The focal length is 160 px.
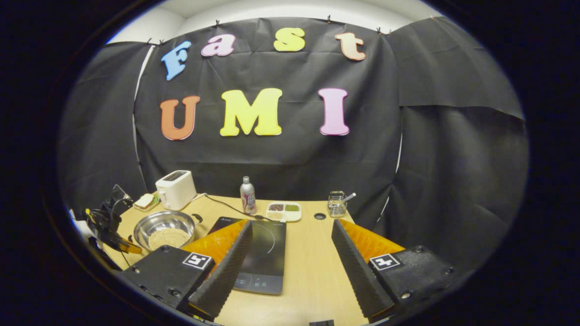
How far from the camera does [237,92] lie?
2.481ft

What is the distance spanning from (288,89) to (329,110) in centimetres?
25.2

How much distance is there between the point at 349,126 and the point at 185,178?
3.016ft

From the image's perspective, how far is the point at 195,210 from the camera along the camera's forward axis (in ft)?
2.172

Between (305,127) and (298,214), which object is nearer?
(298,214)

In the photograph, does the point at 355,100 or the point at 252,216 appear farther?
the point at 355,100

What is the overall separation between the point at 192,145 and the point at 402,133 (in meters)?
1.221

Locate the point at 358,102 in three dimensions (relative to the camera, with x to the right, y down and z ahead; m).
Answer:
(0.371, -0.372, 0.754)

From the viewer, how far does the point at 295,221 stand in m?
0.626

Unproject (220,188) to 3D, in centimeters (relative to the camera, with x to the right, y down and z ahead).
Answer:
(-41.0, 17.5, 87.2)

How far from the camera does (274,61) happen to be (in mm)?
734

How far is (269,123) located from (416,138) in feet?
2.587

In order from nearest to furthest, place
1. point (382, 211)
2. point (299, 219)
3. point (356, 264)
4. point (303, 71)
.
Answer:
point (356, 264)
point (299, 219)
point (303, 71)
point (382, 211)

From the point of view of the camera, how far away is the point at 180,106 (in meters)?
0.748

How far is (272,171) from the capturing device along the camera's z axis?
0.847m

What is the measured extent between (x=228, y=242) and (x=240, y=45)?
111.9 cm

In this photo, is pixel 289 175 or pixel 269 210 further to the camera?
pixel 289 175

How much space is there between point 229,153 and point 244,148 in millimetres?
91

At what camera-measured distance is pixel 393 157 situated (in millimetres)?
788

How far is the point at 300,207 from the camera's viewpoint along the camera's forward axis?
0.719 m

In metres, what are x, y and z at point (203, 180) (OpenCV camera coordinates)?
(-0.518, 0.121, 0.857)

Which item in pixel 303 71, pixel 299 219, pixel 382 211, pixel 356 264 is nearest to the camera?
pixel 356 264

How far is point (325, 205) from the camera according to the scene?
75.0 cm
